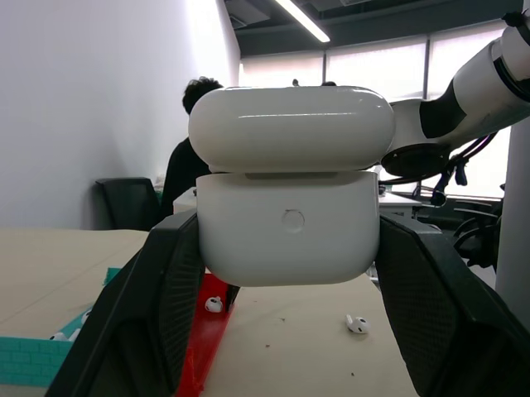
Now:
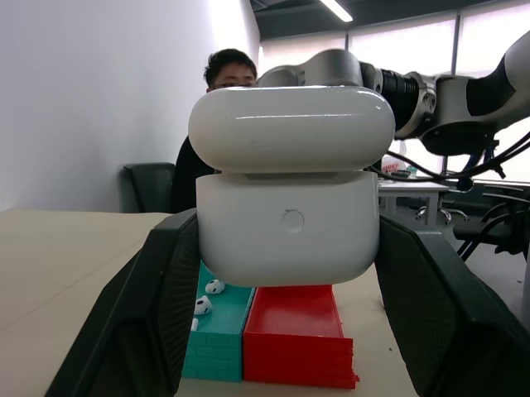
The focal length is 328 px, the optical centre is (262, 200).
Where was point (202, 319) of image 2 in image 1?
hidden
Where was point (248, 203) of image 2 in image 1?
moved
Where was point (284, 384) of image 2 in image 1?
out of view
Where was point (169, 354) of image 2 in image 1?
on the gripper
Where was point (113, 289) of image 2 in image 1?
on the gripper
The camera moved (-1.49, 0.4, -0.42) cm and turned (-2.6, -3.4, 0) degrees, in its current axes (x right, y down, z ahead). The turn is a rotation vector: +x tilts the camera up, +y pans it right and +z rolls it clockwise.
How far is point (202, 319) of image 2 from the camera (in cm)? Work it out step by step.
In image 1: hidden, so can't triangulate
Depth ≈ 30.3 cm
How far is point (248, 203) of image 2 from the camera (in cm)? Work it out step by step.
In image 1: it moved, so can't triangulate
Depth ≈ 8.7 cm
